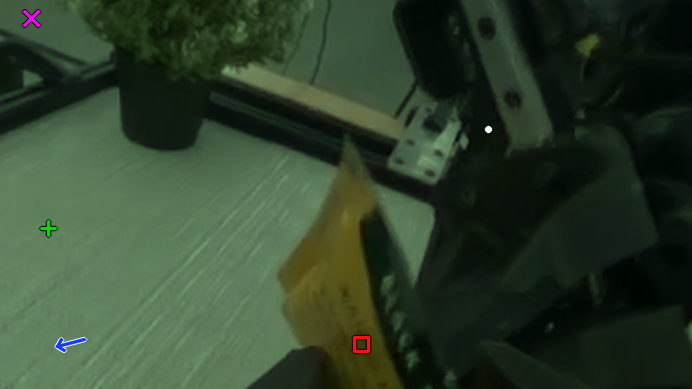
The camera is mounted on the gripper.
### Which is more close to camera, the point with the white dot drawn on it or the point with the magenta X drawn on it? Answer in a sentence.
Going with the point with the white dot drawn on it.

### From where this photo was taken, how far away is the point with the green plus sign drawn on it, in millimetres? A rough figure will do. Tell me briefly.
Somewhere near 394 millimetres.

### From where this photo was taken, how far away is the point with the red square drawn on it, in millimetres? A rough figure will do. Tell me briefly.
Roughly 94 millimetres.

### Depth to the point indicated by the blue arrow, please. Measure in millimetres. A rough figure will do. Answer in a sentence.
I'd estimate 315 millimetres.

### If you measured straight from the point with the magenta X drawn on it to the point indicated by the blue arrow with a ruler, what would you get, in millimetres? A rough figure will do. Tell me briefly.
Straight line: 3084 millimetres.

